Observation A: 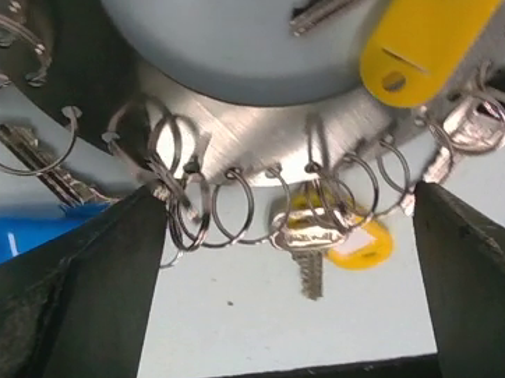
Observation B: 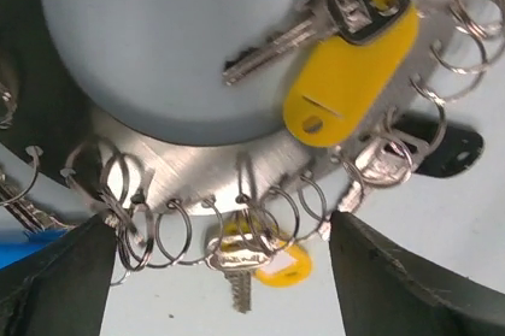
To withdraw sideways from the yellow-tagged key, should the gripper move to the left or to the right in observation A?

left

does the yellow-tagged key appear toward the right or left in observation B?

right

